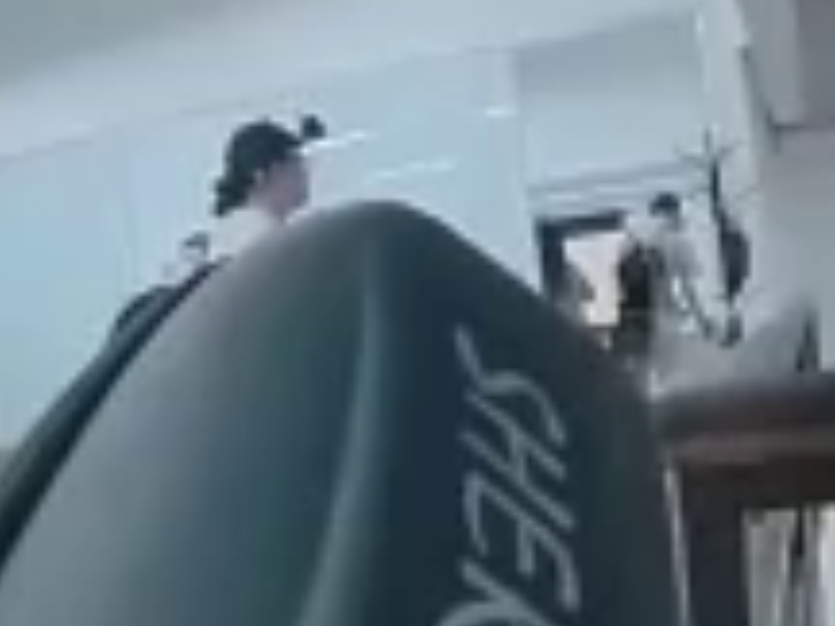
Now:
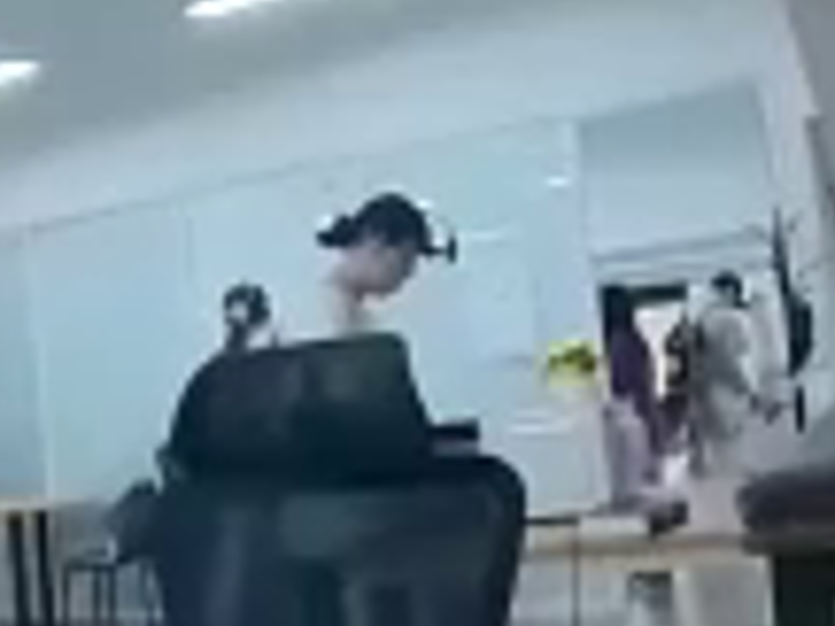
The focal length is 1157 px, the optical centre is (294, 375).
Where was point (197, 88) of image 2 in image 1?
[131, 24]
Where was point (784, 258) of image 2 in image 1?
[719, 185]
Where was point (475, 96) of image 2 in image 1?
[411, 28]
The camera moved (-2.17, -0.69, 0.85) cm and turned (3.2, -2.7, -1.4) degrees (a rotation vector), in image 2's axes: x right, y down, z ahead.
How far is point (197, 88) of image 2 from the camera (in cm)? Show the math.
In image 1: (131, 24)
Lens distortion: too large to triangulate
Depth by eye ≈ 558.3 cm
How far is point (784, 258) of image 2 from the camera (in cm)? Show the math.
In image 1: (719, 185)
Lens distortion: too large to triangulate
Depth by eye ≈ 464.1 cm
